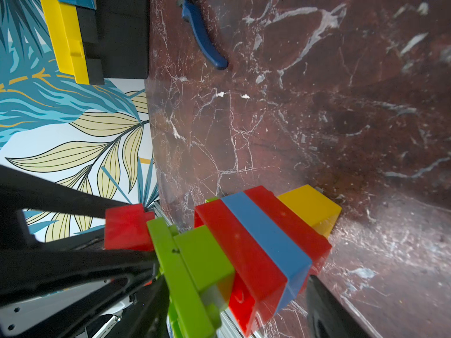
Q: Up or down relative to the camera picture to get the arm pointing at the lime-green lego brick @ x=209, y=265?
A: Up, as the camera sees it.
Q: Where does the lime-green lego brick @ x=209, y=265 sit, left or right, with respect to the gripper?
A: Left, no doubt.
